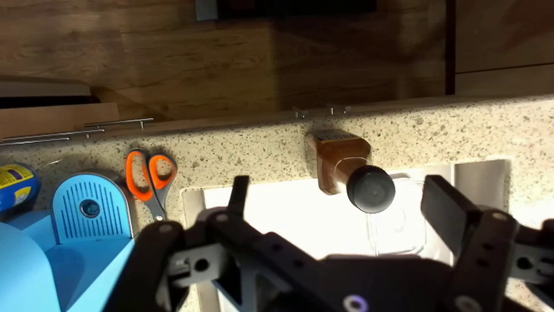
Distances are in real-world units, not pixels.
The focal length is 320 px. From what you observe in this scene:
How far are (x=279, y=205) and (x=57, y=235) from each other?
1.255 feet

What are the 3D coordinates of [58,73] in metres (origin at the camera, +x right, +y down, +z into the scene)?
(-0.881, -0.334, 1.268)

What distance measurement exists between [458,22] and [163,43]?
3.761 ft

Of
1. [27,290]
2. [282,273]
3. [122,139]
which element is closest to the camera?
[282,273]

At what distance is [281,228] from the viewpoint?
677 millimetres

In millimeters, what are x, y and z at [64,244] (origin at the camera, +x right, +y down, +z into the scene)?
(-307, 126, 455)

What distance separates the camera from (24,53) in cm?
124.7

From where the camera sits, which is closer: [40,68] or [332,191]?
[332,191]

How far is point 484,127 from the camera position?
0.498 metres

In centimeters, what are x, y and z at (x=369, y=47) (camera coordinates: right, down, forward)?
(37.6, -45.1, 131.7)

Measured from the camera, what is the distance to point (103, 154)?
46.9 centimetres

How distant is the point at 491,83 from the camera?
1061mm

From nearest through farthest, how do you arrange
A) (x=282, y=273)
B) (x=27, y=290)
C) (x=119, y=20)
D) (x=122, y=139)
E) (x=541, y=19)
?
(x=282, y=273) → (x=27, y=290) → (x=122, y=139) → (x=541, y=19) → (x=119, y=20)

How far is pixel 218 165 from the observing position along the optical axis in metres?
0.482

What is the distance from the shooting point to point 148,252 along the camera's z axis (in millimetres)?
95

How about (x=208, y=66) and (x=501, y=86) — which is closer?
(x=501, y=86)

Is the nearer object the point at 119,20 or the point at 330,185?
the point at 330,185

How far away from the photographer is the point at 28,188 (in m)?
0.449

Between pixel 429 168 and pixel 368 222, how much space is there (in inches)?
6.78

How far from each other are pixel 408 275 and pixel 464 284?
17mm

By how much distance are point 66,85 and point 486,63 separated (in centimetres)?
142.0

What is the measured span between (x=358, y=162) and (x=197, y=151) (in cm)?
25.6

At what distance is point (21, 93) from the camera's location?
0.866m
